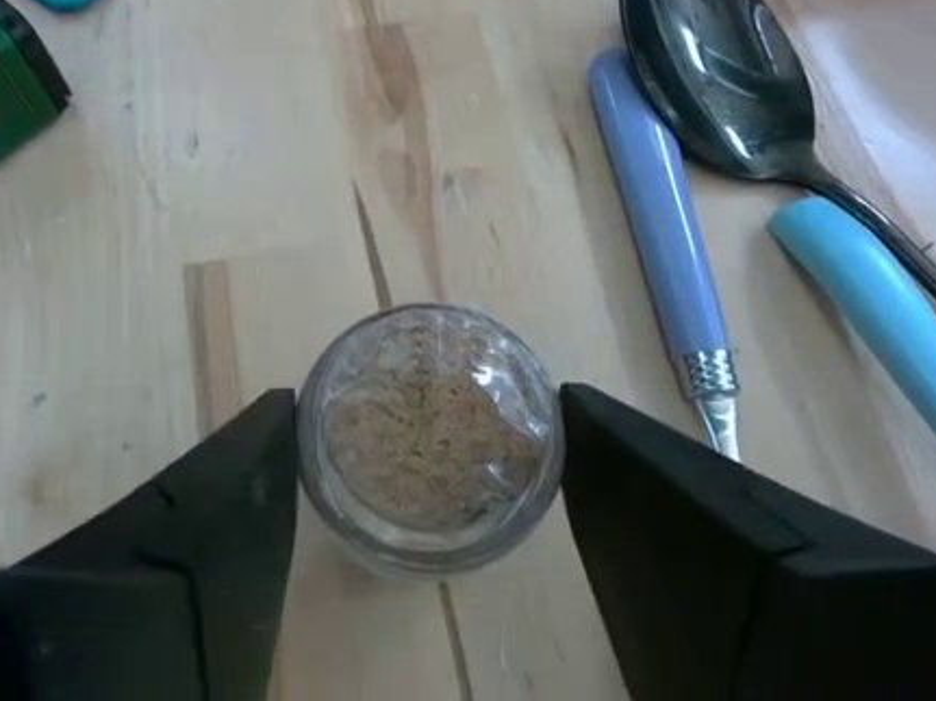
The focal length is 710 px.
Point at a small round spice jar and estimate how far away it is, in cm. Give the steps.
Pixel: (433, 443)
Edge pixels: (432, 304), (432, 576)
Apparent size = 576 - 304 = 272 px
True size ≈ 3.8 cm
Distance = focal length · true size / apparent size = 710 · 3.8 / 272 = 9.9 cm
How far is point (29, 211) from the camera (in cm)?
17.3
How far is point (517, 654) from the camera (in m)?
0.135
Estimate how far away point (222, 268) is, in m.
0.167
